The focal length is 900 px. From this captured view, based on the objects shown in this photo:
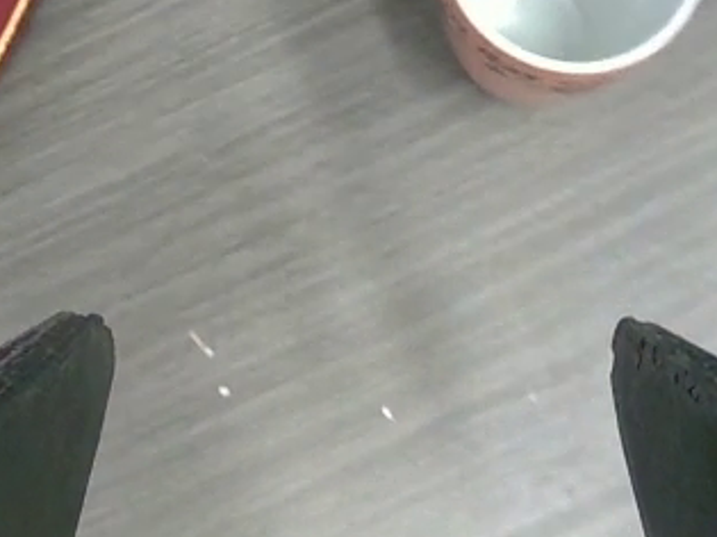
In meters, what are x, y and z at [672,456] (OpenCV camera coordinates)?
(0.042, 0.025, 0.119)

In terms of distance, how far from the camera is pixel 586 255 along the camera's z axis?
0.305m

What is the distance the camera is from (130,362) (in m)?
0.308

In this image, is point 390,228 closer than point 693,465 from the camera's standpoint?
No

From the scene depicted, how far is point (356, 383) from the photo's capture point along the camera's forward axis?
0.306 metres

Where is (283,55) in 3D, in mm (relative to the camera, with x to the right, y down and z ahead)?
(-26, -74, 309)

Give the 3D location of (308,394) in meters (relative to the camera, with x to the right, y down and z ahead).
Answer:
(-0.017, 0.042, 0.306)

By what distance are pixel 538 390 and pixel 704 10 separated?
0.145 metres

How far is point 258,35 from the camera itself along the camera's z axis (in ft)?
1.014

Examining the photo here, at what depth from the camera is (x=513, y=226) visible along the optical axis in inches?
12.04

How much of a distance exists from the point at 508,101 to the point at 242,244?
0.102m

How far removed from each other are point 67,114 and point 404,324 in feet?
0.451

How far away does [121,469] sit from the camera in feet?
1.007

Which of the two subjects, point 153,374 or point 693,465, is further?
point 153,374

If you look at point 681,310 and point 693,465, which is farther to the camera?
point 681,310

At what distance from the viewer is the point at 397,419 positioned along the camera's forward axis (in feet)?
1.001

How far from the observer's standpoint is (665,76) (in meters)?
0.306

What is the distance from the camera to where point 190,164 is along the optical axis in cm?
30.9

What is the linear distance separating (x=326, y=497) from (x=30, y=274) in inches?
4.97

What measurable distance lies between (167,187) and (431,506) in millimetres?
141

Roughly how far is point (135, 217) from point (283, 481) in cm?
10.3
